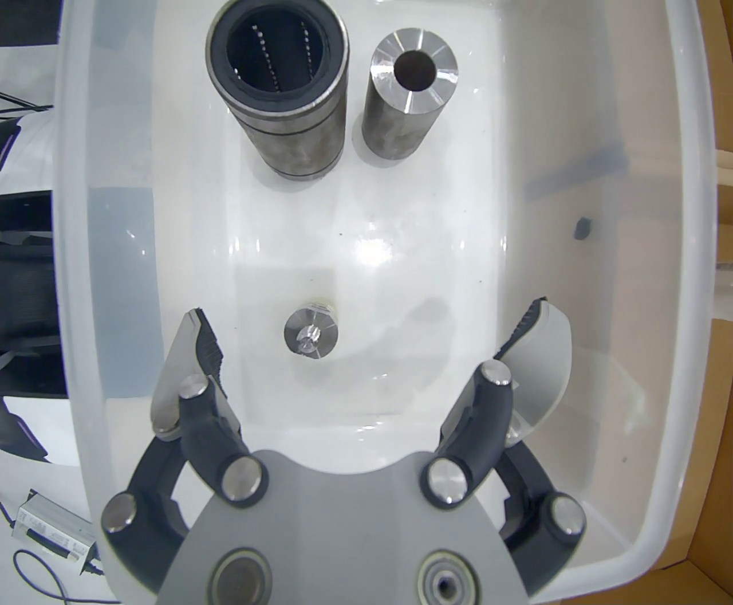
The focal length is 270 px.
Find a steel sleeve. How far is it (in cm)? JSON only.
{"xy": [409, 97], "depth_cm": 11.3}
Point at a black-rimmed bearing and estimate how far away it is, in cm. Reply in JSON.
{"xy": [278, 85], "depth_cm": 13.3}
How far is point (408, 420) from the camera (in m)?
0.183
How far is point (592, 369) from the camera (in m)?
0.114
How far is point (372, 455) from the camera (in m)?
0.183
